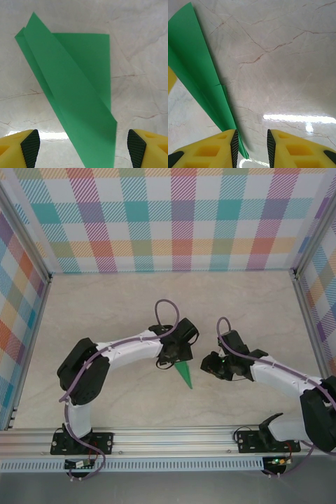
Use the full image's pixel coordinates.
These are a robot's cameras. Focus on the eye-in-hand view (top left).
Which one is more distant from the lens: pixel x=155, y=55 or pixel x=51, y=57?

pixel x=155, y=55

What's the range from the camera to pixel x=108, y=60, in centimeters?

13.3 centimetres

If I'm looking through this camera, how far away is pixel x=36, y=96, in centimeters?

12.5 centimetres

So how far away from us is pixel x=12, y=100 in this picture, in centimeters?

12.2 centimetres

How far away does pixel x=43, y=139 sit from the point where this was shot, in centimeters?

13.4 centimetres

